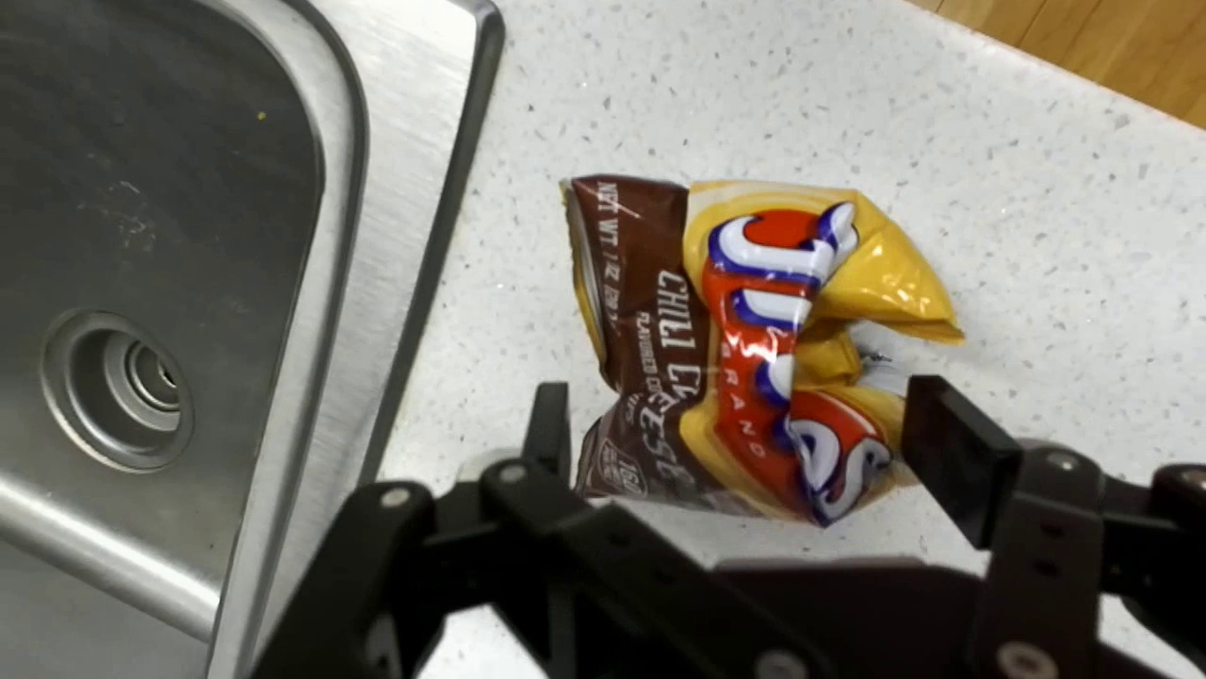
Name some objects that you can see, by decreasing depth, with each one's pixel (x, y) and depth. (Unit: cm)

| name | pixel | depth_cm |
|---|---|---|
| stainless steel sink | [225, 225] | 39.6 |
| chili cheese chip bag | [717, 315] | 16.1 |

